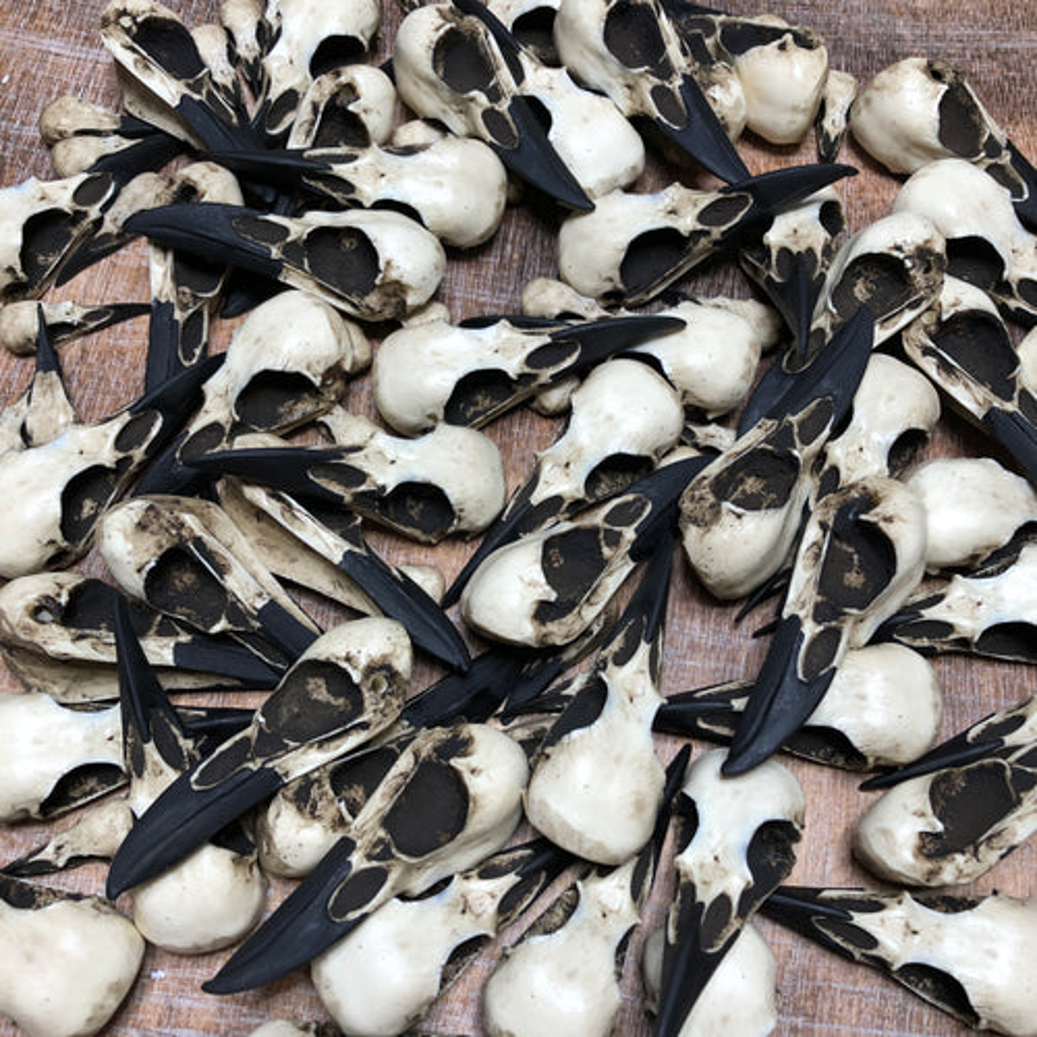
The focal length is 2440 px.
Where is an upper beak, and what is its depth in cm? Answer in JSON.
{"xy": [776, 702], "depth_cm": 58.8}
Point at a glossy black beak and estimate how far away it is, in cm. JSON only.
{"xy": [185, 824], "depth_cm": 58.0}
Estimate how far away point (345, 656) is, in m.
0.592
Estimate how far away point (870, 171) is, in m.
0.699
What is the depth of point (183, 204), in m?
0.656
